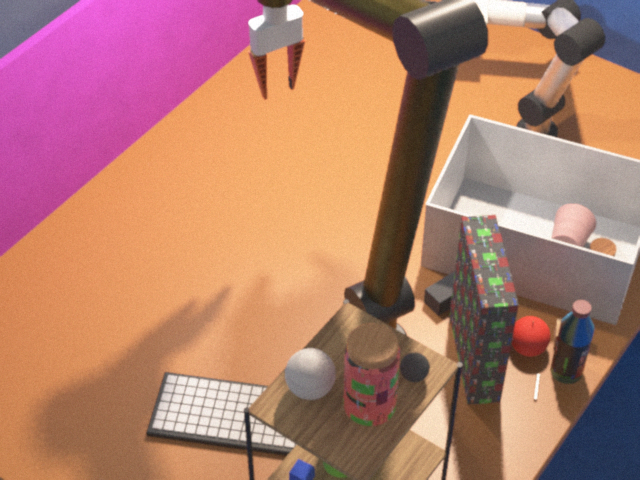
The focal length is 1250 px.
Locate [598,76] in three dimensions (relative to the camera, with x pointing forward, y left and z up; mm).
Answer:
(2760, -616, 362)

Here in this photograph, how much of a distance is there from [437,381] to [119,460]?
2.228 ft

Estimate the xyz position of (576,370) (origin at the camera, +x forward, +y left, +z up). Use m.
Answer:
(2.173, -0.447, -0.227)

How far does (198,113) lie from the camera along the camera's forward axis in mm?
2679

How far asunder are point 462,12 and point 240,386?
872mm

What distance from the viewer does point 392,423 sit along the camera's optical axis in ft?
5.321

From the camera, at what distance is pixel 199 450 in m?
2.109

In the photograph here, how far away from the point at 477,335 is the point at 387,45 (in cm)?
100.6

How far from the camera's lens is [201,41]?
2.662 meters

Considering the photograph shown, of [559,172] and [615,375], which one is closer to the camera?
[559,172]

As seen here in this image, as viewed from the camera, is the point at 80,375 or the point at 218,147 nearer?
the point at 80,375

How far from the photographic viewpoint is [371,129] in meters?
2.645

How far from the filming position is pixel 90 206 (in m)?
2.493

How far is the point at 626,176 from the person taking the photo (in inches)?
93.39

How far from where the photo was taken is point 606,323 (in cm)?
229.3

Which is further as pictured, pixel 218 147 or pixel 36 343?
pixel 218 147

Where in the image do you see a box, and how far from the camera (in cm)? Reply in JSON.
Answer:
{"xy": [482, 309], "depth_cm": 197.6}

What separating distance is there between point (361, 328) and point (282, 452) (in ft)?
1.990
